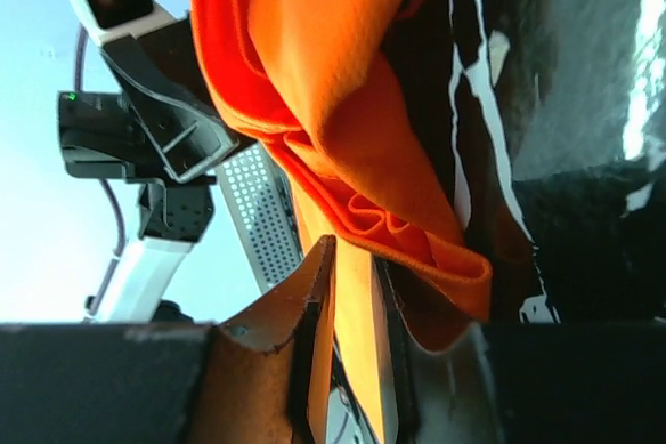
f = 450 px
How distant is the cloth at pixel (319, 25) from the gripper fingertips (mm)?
83
